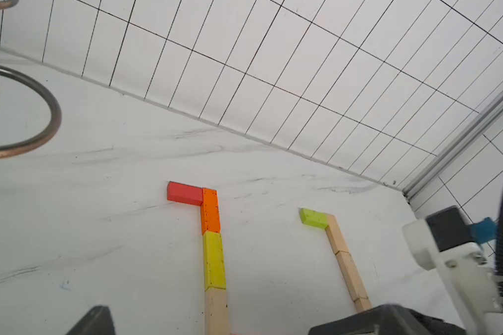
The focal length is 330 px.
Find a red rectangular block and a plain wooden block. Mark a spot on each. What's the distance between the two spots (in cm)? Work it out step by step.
Red rectangular block: at (180, 192), depth: about 56.8 cm
Plain wooden block: at (217, 299), depth: about 46.3 cm
Difference in the image plane: about 13.8 cm
Depth difference = 56.8 - 46.3 = 10.5 cm
Distance = sqrt(difference in the image plane^2 + depth difference^2) = sqrt(13.8^2 + 10.5^2) = 17.3 cm
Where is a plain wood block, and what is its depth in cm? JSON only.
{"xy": [349, 270], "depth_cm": 63.5}
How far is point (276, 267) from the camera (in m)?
0.575
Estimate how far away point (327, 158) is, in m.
0.931
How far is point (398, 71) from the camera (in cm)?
79.3
